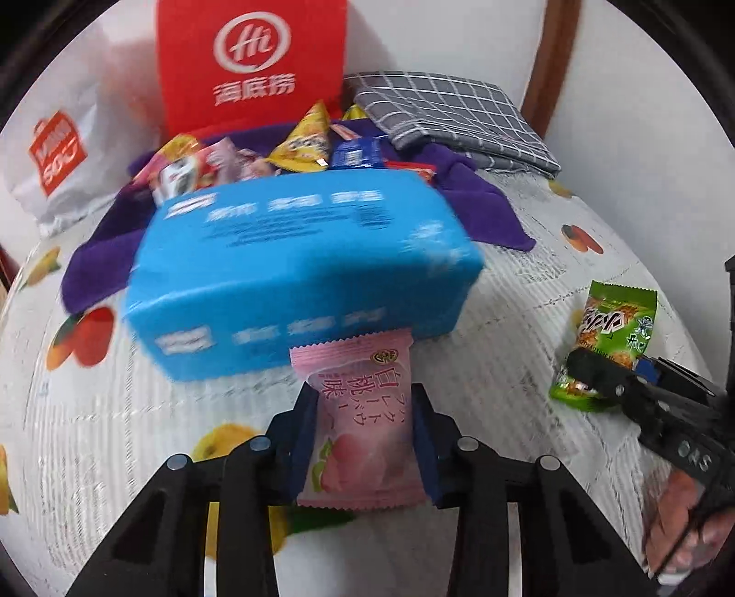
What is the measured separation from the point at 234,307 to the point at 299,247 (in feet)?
0.106

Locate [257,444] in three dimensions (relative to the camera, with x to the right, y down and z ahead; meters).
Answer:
(-0.032, 0.038, 0.075)

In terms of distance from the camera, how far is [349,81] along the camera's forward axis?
0.315 m

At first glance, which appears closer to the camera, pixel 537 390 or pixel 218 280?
pixel 218 280

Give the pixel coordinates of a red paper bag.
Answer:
[251,64]

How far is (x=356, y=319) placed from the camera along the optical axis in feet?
0.391

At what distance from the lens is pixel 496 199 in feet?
0.625

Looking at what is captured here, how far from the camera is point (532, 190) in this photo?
312 millimetres

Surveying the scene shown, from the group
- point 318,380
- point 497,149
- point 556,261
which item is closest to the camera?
point 318,380

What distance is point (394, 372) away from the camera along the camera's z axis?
0.114 meters

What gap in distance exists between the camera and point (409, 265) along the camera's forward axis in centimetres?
10.5

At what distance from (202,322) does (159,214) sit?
7.3cm

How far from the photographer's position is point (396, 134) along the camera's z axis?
0.260m

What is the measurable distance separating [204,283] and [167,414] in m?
0.075

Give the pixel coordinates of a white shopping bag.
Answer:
[55, 152]

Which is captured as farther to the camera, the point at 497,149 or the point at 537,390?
the point at 497,149

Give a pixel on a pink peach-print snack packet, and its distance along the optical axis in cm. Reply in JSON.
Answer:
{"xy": [363, 441], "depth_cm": 10.1}

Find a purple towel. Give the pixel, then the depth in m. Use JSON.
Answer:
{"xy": [477, 211], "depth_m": 0.193}

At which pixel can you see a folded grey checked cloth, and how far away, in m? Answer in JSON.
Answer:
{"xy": [450, 110], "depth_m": 0.329}

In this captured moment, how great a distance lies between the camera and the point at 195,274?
8.9 centimetres

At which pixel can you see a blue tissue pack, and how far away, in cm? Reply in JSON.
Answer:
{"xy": [298, 275], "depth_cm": 9.5}

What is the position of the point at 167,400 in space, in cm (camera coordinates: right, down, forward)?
(-9.8, 4.1, 11.3)

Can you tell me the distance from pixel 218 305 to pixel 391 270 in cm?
6.5
